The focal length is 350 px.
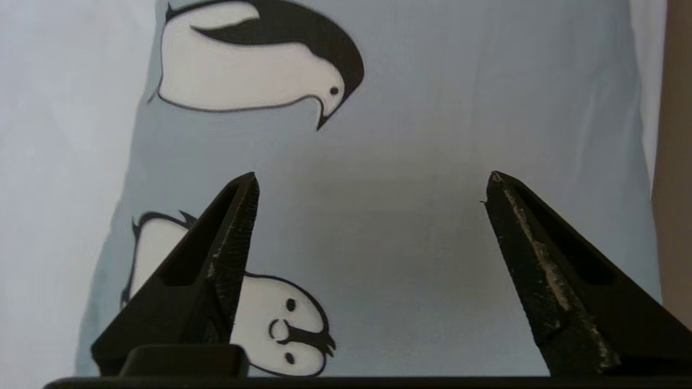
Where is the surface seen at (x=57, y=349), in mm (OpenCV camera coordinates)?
(-232, 123, 277)

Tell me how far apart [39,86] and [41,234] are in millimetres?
131

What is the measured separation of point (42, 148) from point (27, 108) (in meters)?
0.039

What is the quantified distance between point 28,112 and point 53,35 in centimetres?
7.1

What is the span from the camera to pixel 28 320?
0.279m

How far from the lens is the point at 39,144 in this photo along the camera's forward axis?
301mm

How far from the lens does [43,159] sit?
0.980ft

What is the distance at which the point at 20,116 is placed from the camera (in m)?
0.303

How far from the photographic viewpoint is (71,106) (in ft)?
0.989

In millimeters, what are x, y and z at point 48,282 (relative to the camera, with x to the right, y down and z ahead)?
(-245, 72, 284)

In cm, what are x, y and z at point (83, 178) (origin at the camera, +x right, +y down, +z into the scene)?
(-22.7, -1.5, 29.7)

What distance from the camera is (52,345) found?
0.277 meters

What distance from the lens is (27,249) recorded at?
11.30 inches

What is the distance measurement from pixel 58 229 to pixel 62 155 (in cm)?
6.4

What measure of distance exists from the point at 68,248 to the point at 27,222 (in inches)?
1.61

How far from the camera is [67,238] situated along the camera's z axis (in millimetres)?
290

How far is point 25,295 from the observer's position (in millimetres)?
282

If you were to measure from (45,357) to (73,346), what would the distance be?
2.1cm
